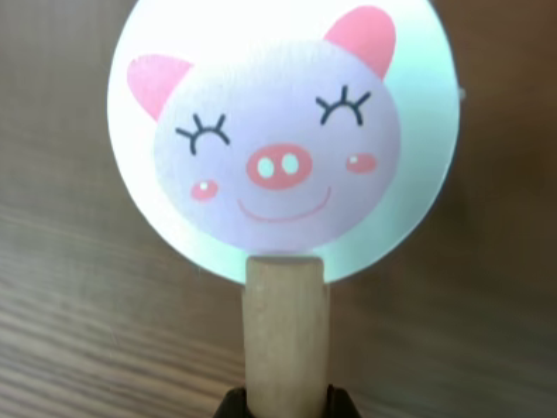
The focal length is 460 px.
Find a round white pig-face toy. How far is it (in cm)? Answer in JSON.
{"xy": [270, 158], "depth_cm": 7.3}
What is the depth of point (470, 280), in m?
0.167
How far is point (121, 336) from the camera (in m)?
0.172
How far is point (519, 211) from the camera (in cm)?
15.8
